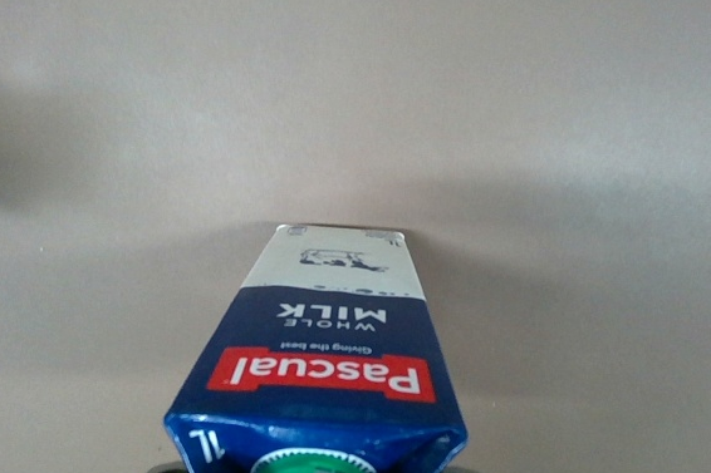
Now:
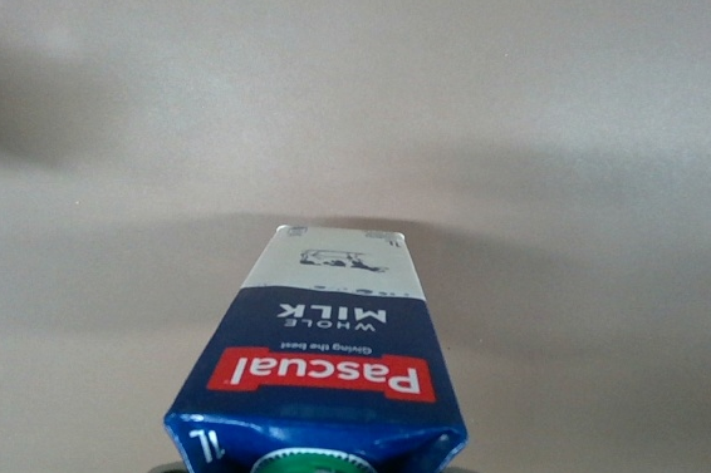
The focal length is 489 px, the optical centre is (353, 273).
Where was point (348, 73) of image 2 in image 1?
[345, 108]
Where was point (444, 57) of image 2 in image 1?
[451, 91]
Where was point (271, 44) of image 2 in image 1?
[261, 77]
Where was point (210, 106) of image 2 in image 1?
[192, 143]
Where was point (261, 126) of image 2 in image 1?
[249, 165]
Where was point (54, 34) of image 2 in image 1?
[21, 66]
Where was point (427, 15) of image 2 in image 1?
[432, 47]
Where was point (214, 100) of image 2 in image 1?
[196, 138]
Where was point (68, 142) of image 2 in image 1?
[33, 183]
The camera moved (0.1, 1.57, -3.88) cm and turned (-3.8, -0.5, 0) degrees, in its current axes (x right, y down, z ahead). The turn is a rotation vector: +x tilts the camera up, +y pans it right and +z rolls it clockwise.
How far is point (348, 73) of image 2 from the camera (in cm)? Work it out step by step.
Same point in image 1: (345, 108)
Lens distortion: small
Without the rotation = (345, 108) rotated by (3.8, 0.5, 0) degrees = (349, 71)
Disparity in y = 71 − 73 = -2 px, too small to triangulate
Estimated depth ≈ 33.5 cm
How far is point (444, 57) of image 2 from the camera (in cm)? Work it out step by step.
Same point in image 1: (451, 91)
Lens distortion: small
Without the rotation = (451, 91) rotated by (3.8, 0.5, 0) degrees = (458, 53)
Disparity in x = 458 − 444 = 14 px
Pixels from centre = 458 − 353 = 105 px
Depth = (focal length × move right − pixels from centre × move ahead) ÷ disparity = (489 × 0.1 − 105 × (-3.88)) ÷ 14 = (48.9 − (-407.4)) ÷ 14 = 456.3 ÷ 14 = 32.6 cm
